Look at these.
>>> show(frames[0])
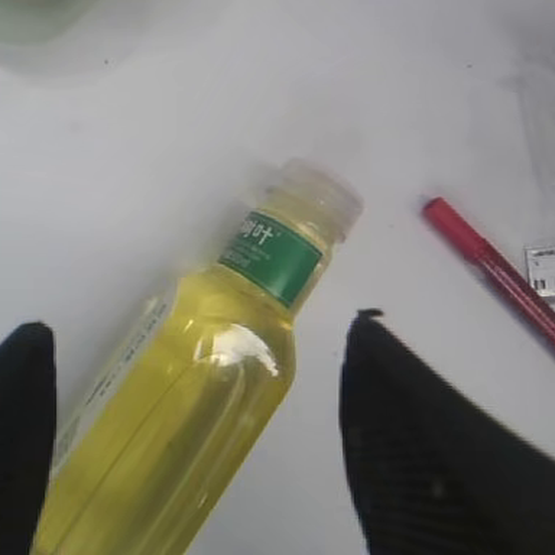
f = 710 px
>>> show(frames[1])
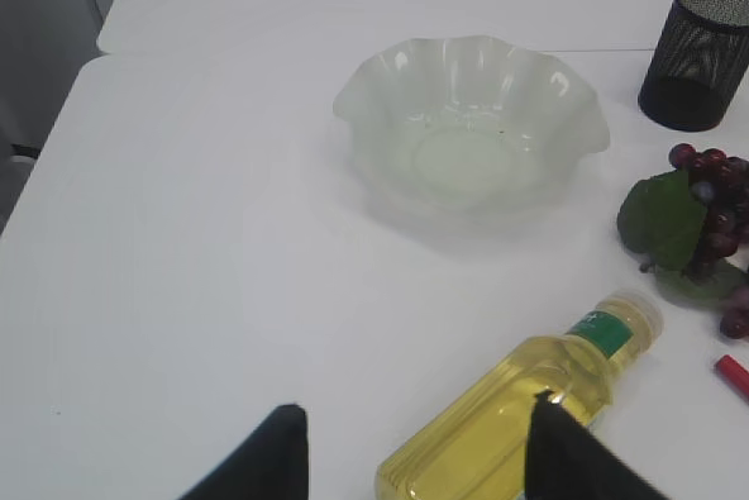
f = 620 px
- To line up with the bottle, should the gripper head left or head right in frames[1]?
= right
